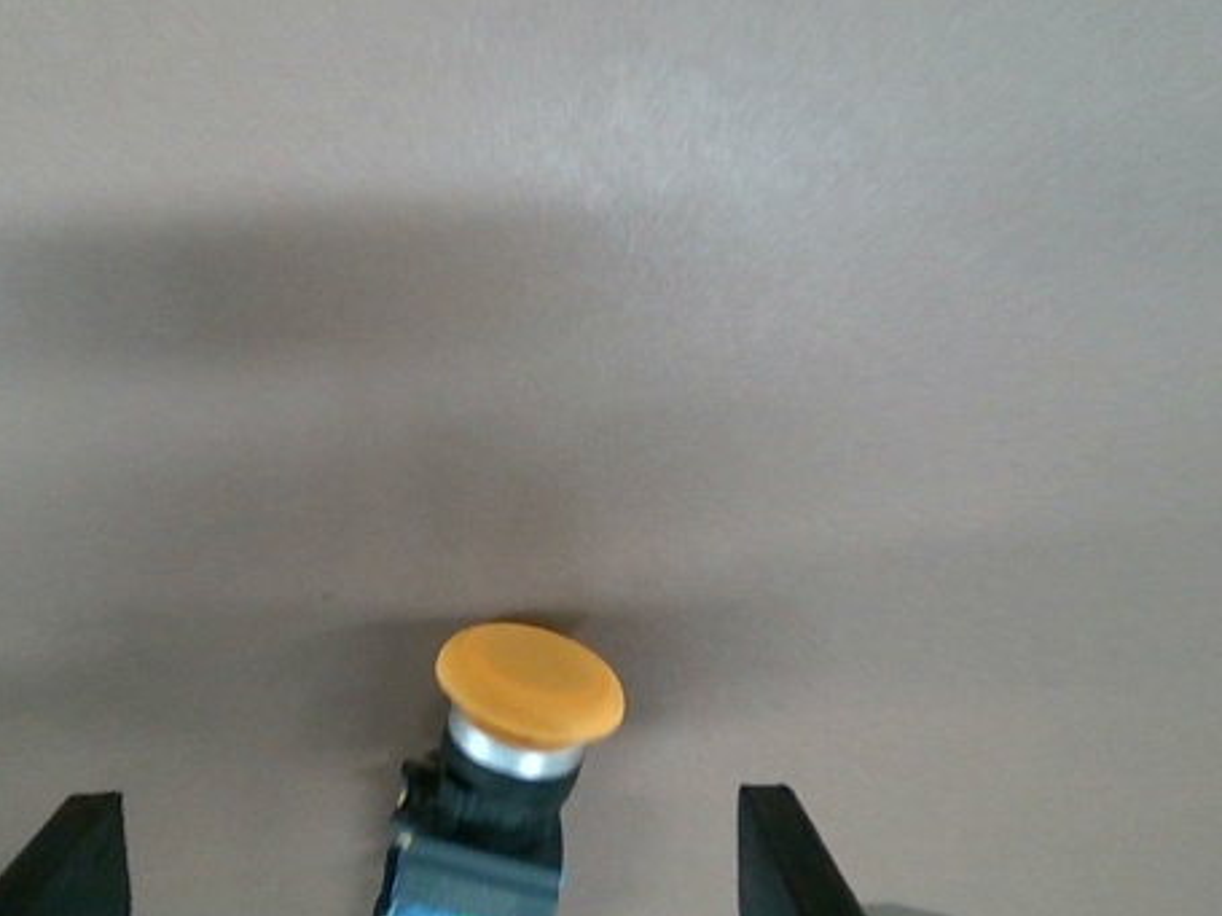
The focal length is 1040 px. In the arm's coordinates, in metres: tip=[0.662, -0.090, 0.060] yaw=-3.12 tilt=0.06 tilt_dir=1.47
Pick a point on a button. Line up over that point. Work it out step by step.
Button: at (500, 815)
Spot straight below the gripper: (445, 693)
Offset right in the picture ≈ 0.011 m
Offset up in the picture ≈ -0.024 m
Picture right, in the arm's axes = (cos(yaw), sin(yaw)) = (cos(-3.12), sin(-3.12)) = (-1.000, -0.022)
Picture up, in the arm's axes = (-sin(yaw), cos(yaw)) = (0.022, -1.000)
Move = offset right × picture right + offset up × picture up = 0.011 × (-1.000, -0.022) + (-0.024) × (0.022, -1.000) = (-0.012, 0.024) m
New position = tip + move = (0.662, -0.090) + (-0.012, 0.024) = (0.650, -0.066) m
Length of the move = √((-0.012)² + 0.024²) = 0.027 m
Already lined up (within 0.02 m)? 0.027 ≥ 0.02, so no
